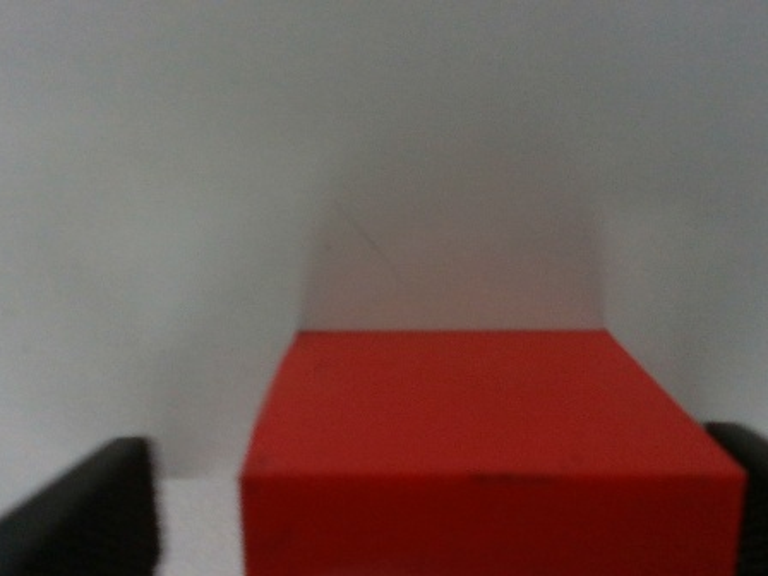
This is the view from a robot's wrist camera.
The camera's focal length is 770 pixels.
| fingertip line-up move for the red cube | Right: 0.00 m, up: 0.03 m. |
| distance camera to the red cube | 0.08 m. |
